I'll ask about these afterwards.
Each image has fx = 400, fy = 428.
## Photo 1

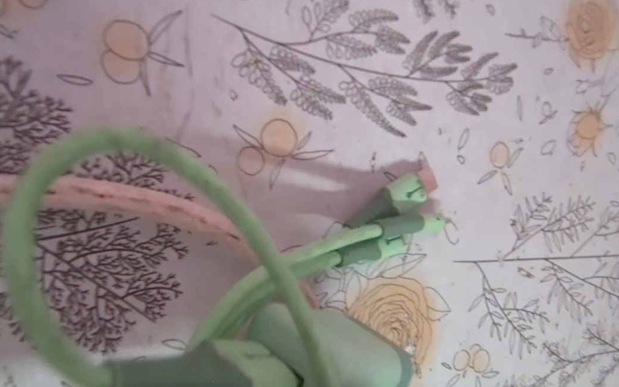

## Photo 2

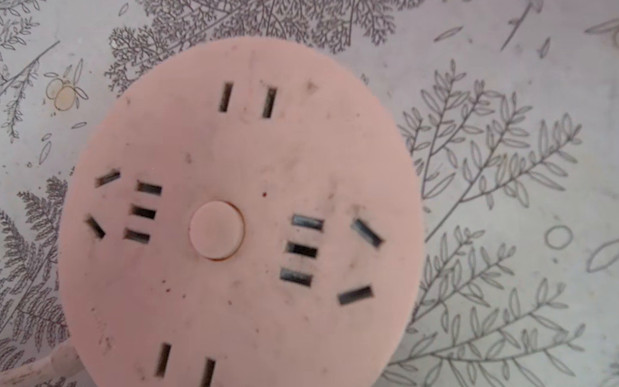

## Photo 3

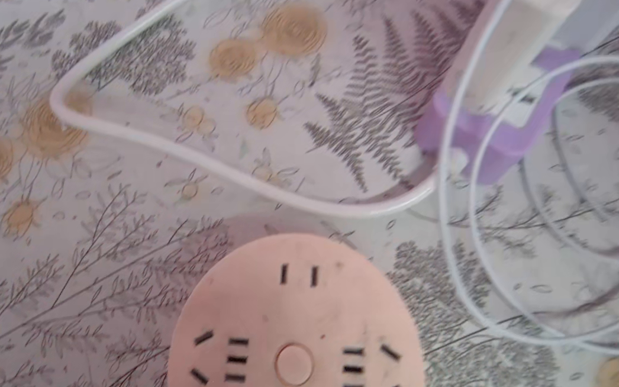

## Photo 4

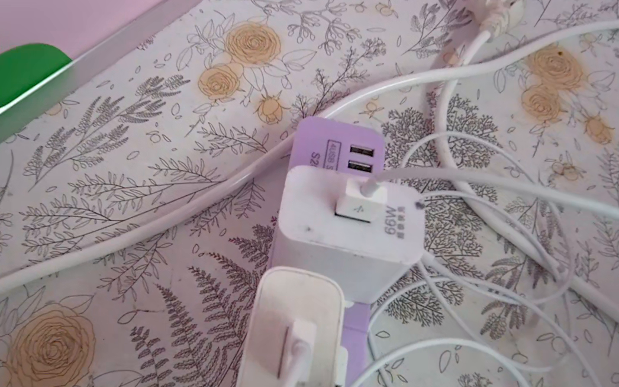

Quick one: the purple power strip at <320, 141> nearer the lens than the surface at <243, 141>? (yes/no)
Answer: Yes.
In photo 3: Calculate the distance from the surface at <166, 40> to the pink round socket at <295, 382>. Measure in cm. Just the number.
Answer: 19.7
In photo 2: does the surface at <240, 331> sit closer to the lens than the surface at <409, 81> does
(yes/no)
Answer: Yes.
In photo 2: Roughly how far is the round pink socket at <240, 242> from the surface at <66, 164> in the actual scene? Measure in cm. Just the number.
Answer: 9.8
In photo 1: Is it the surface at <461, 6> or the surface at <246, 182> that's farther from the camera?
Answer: surface at <461, 6>
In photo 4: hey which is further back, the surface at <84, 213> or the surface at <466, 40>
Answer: surface at <466, 40>
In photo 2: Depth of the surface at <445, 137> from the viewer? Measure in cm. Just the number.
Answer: 12.1
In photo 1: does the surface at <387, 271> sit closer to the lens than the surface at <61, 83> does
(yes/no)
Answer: No.
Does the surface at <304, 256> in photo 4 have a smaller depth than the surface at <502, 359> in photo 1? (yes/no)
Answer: Yes.
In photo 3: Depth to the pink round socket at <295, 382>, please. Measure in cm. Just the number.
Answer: 14.1
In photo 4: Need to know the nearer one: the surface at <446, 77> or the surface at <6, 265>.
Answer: surface at <6, 265>
